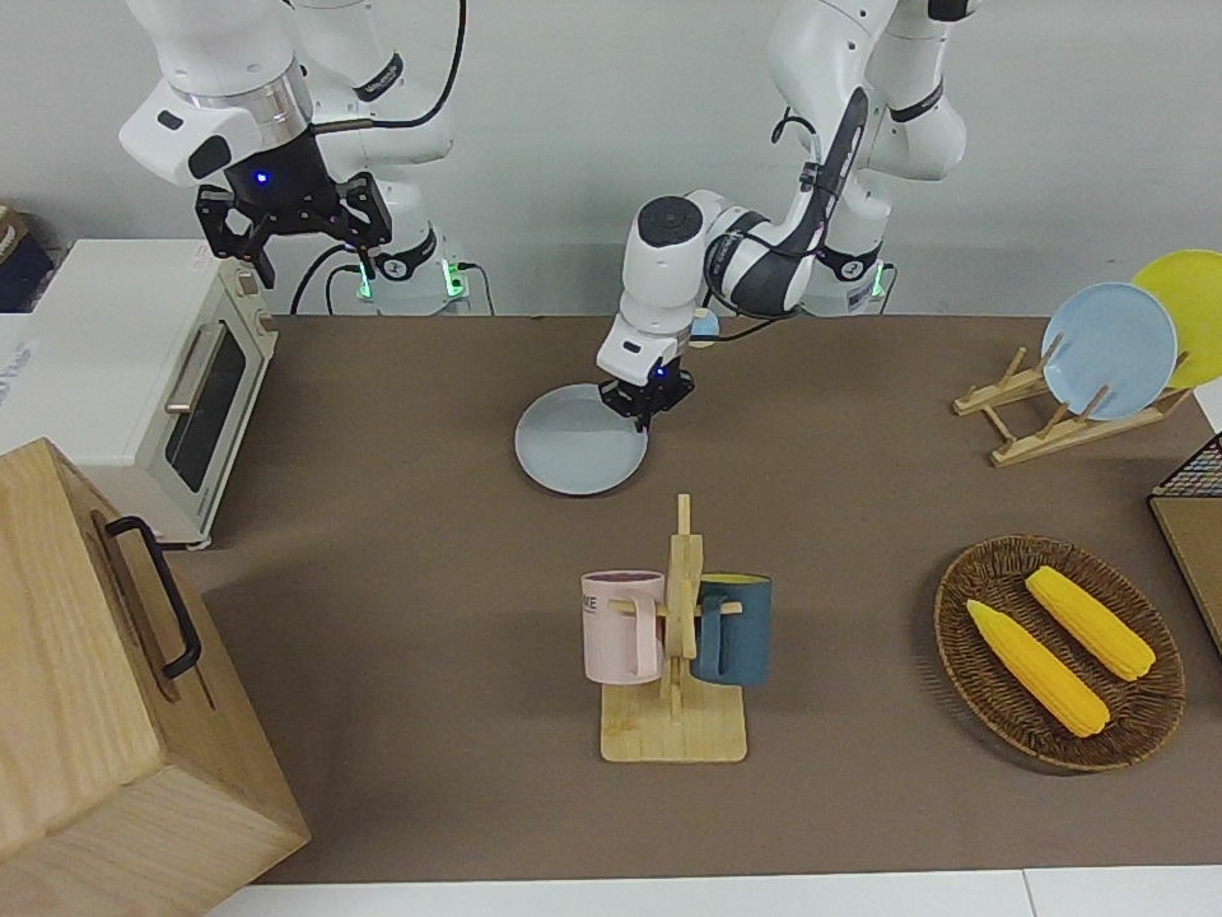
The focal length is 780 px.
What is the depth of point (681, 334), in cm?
91.1
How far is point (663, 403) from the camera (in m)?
1.059
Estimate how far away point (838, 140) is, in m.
0.820
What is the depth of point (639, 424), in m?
1.083
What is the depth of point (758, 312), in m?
0.875
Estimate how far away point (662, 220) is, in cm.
81.2
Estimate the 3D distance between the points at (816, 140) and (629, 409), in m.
0.407
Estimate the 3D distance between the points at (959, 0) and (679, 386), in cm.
53.4
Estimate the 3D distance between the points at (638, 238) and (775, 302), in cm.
16.9
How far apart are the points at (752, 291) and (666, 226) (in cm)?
12.2
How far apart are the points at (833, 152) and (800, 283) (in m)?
0.138
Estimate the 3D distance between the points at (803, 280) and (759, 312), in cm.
6.1
